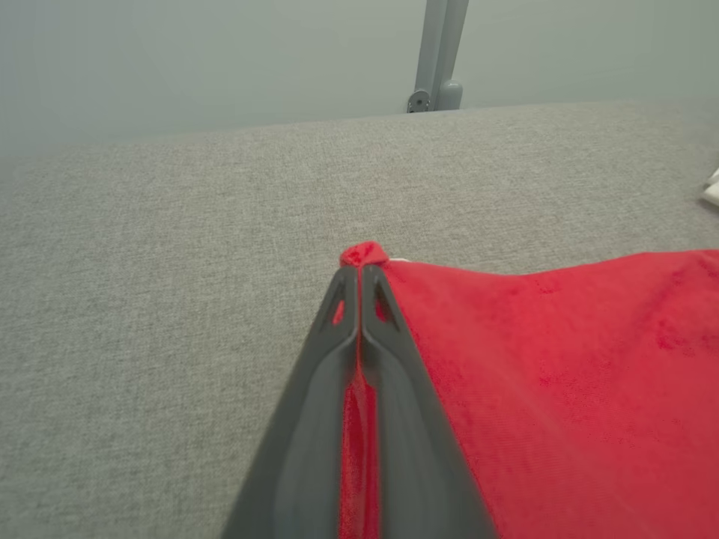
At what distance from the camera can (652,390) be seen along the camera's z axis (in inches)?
5.56

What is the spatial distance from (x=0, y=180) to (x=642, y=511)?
0.37 metres

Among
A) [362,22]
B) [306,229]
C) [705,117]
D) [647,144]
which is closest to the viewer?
[306,229]

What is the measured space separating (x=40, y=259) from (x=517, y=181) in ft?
0.86

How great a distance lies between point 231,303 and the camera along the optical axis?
0.516ft

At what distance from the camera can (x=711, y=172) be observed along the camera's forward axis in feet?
0.76

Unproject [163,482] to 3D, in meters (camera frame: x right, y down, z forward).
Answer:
(-0.063, 0.069, 0.116)

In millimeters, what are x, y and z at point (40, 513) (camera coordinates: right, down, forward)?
(-101, 78, 109)

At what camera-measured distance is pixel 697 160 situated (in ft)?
0.79

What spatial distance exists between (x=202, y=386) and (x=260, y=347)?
0.03m

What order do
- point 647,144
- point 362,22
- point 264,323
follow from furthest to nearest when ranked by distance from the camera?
1. point 362,22
2. point 647,144
3. point 264,323

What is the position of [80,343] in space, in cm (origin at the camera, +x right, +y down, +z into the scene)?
(-11.4, 3.1, 14.5)

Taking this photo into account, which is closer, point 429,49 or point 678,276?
point 678,276

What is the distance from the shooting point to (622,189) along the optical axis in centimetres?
21.5

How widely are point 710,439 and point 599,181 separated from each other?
0.480 ft

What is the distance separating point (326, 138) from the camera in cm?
24.8

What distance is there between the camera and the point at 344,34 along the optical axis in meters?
0.48

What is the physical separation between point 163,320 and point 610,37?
75.3 centimetres

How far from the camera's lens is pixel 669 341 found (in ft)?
0.50

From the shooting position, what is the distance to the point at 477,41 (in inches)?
21.12

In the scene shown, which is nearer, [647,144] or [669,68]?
[647,144]

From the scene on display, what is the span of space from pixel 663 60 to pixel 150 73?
0.83m

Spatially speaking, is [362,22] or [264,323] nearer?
[264,323]
